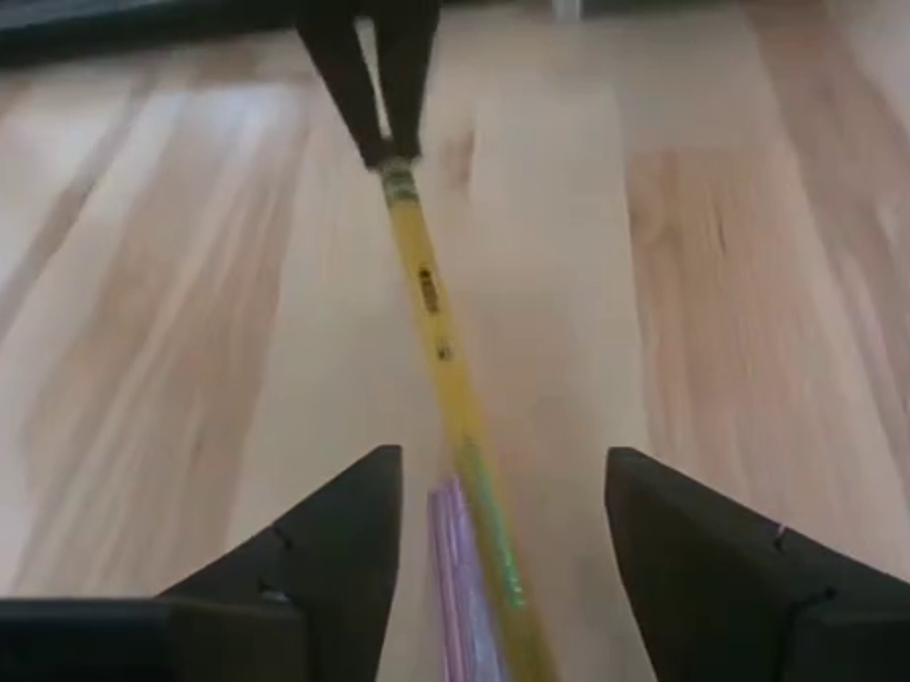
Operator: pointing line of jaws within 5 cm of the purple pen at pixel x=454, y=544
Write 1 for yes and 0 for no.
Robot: 1
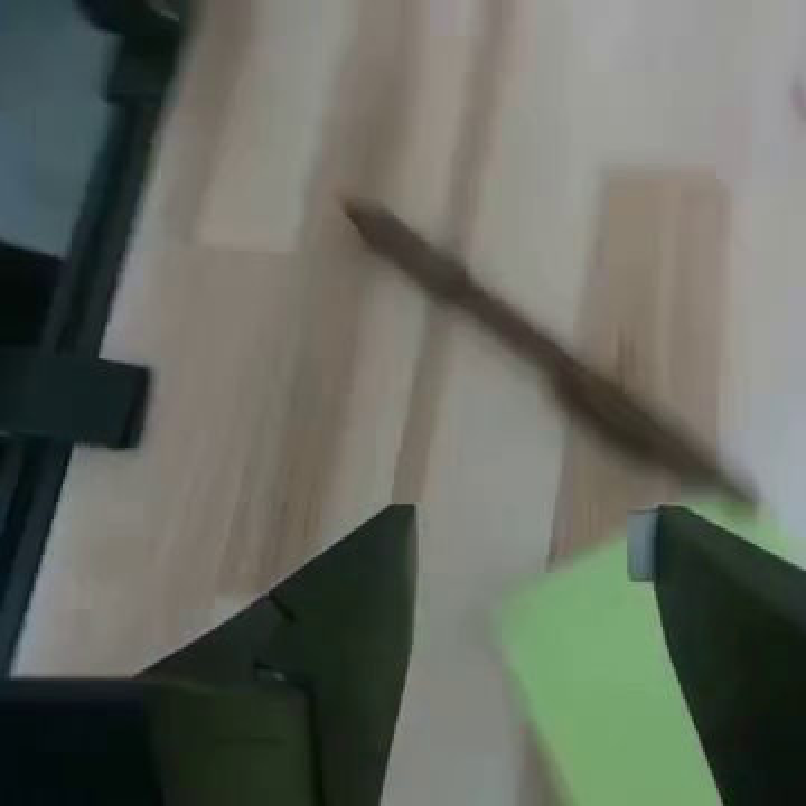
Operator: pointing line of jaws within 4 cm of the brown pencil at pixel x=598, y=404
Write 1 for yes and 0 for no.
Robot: 1
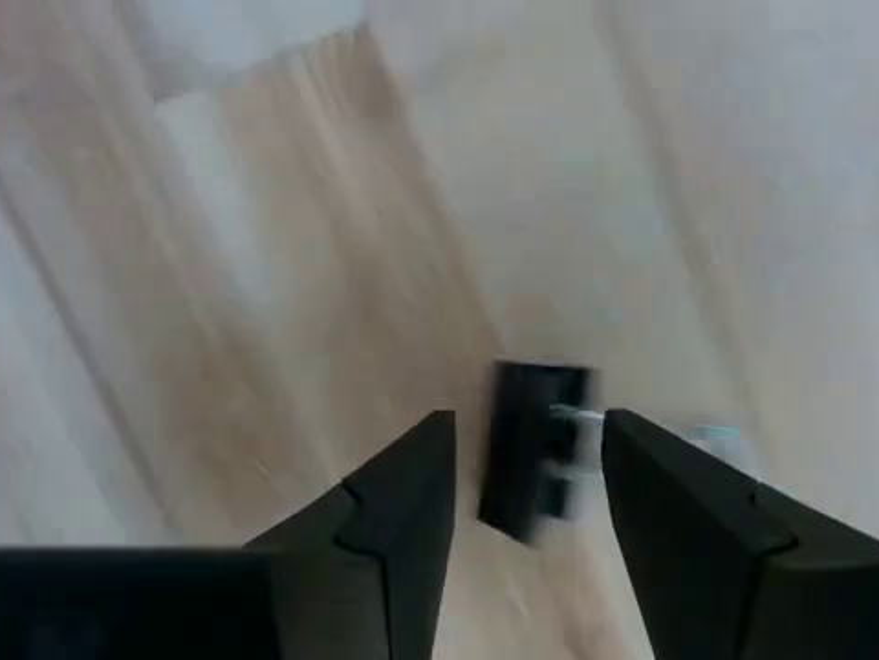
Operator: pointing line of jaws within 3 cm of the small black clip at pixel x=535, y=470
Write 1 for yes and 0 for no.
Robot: 1
